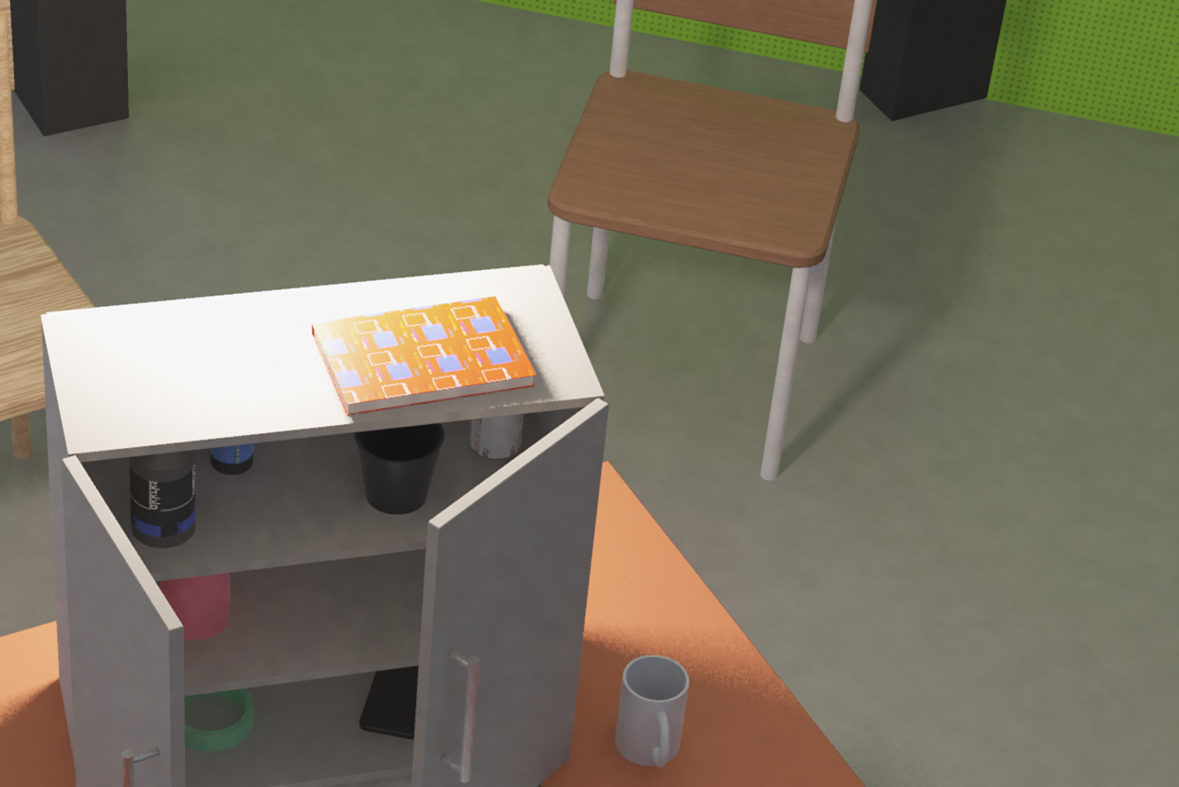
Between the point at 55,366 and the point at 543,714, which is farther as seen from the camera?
the point at 543,714

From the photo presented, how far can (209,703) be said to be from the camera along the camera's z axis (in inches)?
122.42

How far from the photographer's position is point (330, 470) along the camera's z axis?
2.925m

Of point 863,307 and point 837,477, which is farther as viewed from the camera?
point 863,307

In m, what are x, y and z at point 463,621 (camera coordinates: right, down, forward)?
(-0.121, 0.220, 2.751)

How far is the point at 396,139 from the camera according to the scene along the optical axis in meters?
5.316

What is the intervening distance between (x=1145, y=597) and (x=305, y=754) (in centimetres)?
186.5

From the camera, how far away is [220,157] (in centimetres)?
522.6

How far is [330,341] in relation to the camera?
2802 millimetres

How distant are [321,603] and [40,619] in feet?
4.499

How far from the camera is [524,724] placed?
9.741 ft

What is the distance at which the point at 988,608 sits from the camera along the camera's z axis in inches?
175.38

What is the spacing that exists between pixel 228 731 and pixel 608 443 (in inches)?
67.52

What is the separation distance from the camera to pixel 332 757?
3063mm

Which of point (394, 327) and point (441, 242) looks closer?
point (394, 327)

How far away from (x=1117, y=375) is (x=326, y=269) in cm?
138.7

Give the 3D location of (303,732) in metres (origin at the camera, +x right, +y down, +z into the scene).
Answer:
(-0.309, 0.366, 3.088)
